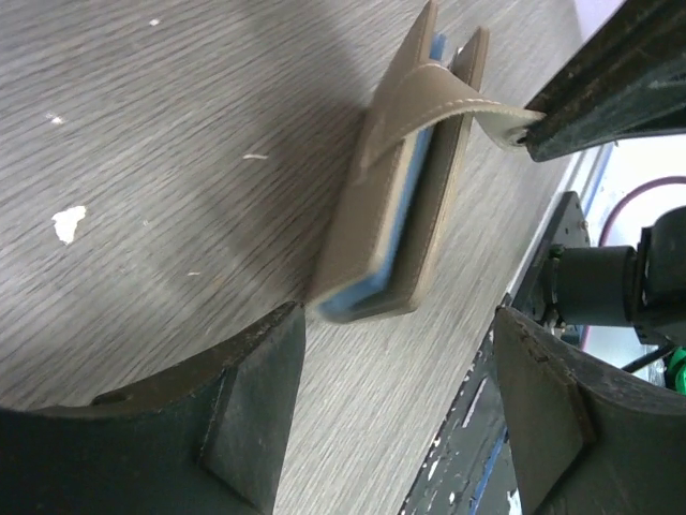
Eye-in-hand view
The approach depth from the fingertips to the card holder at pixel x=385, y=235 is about 0.012m.
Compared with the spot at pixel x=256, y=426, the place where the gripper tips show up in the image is higher.
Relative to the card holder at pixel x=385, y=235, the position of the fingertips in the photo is lower.
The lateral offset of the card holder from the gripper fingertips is 0.004m to the left.
